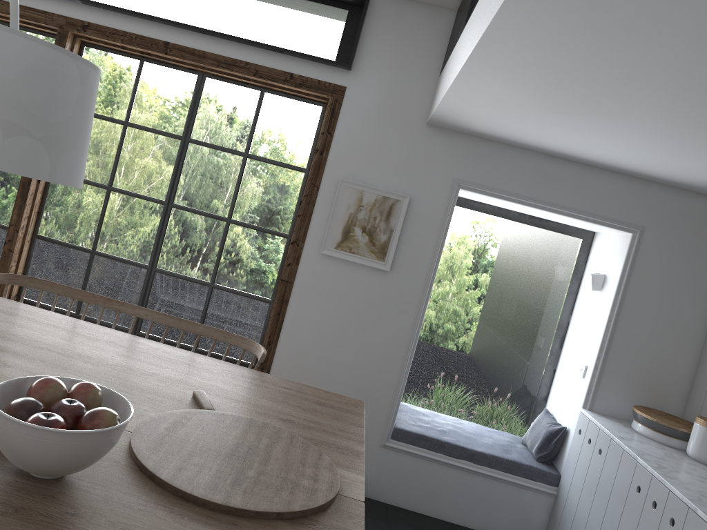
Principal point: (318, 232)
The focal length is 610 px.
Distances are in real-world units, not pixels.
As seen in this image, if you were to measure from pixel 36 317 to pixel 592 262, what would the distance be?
3.39 metres

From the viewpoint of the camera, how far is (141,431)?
1.69 m

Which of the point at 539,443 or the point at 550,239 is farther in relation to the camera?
the point at 550,239

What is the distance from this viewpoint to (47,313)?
265 cm

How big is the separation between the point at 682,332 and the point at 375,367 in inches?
71.1

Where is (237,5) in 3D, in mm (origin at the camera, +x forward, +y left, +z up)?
(3873, 520, 1438)

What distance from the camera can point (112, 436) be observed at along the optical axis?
4.42ft

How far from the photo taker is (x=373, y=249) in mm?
3690

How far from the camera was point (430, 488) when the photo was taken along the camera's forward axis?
12.2 ft

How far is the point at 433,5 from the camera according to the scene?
12.0 feet

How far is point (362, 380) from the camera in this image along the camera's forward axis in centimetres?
373

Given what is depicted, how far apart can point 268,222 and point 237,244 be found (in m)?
0.24

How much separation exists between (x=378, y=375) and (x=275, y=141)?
1600 millimetres

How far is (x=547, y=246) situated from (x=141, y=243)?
2.74 metres

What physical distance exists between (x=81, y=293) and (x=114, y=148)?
1.32 meters

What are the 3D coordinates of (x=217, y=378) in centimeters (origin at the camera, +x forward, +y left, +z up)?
(238, 39, -57)

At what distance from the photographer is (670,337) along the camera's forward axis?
11.8 ft

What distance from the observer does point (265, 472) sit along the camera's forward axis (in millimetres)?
1642

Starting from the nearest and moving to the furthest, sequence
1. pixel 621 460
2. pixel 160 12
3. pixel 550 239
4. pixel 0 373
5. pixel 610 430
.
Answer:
pixel 0 373 → pixel 621 460 → pixel 610 430 → pixel 160 12 → pixel 550 239

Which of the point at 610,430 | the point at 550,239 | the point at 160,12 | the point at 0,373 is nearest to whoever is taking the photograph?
the point at 0,373

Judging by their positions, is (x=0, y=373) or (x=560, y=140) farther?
(x=560, y=140)

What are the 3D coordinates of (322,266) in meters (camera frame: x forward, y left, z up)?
(3.74, -0.02, -0.21)

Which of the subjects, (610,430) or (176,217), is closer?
(610,430)
